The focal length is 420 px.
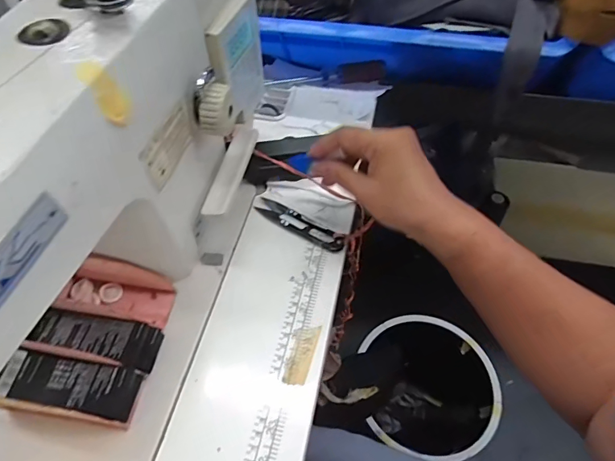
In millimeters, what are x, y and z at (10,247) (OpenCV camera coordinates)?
(-137, 8, 191)

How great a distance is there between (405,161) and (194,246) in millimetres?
203

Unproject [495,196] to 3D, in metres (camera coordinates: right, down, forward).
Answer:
(0.401, -0.073, 0.910)

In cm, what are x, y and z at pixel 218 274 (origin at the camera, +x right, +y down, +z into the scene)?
(-8.5, 4.2, 39.8)

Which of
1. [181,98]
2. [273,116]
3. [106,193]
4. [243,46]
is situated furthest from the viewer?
[273,116]

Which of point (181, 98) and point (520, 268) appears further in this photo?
point (520, 268)

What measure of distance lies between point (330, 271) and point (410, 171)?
4.70 inches

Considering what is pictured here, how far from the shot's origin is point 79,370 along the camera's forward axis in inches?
12.38

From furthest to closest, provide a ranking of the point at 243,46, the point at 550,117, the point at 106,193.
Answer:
the point at 550,117 → the point at 243,46 → the point at 106,193

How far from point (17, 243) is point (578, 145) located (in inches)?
50.19

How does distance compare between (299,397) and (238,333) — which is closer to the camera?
(299,397)

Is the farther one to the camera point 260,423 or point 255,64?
point 255,64

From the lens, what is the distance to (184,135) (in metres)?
0.33

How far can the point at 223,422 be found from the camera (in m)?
0.33

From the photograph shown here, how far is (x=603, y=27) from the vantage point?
45.9 cm

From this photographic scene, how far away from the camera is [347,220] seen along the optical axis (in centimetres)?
42.6

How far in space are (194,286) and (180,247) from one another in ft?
0.15

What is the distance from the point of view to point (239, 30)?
367 mm

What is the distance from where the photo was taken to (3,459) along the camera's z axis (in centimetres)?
30.8

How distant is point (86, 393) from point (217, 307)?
0.12 metres

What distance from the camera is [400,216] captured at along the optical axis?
1.133 ft

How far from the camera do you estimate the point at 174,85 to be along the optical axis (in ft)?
0.99

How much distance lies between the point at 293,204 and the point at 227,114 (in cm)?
14.0
